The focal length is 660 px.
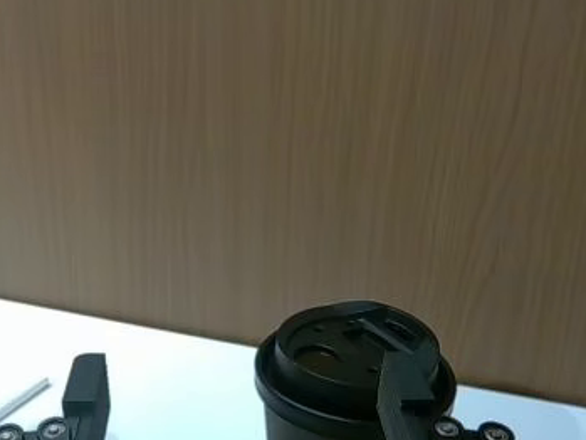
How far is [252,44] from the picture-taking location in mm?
417

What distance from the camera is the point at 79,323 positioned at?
1.648 ft

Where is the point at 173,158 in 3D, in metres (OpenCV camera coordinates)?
(-0.083, -0.043, 0.455)

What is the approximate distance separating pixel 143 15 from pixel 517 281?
0.967 ft

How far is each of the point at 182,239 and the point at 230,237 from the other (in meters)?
0.037

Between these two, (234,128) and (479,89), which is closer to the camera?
(479,89)

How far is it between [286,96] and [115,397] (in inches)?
8.85

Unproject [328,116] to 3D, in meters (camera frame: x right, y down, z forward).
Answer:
(0.021, -0.065, 0.425)

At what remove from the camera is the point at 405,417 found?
0.159 m

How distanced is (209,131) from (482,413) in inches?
10.02

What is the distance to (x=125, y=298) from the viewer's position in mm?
504

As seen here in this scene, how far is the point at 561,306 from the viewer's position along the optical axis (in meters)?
0.441

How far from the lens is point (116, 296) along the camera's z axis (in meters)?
0.505

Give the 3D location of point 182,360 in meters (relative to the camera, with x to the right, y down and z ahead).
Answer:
(-0.080, 0.101, 0.467)

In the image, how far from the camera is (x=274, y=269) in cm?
47.0

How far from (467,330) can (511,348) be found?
30 millimetres

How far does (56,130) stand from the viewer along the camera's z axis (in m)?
0.465

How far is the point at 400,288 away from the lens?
457mm

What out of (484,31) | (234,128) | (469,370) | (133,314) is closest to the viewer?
(484,31)

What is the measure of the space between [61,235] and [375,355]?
30.0 cm

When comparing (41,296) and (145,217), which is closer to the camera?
(145,217)

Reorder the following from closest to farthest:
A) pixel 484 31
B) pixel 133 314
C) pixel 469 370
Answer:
1. pixel 484 31
2. pixel 469 370
3. pixel 133 314

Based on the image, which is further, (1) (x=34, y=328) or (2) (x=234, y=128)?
(1) (x=34, y=328)
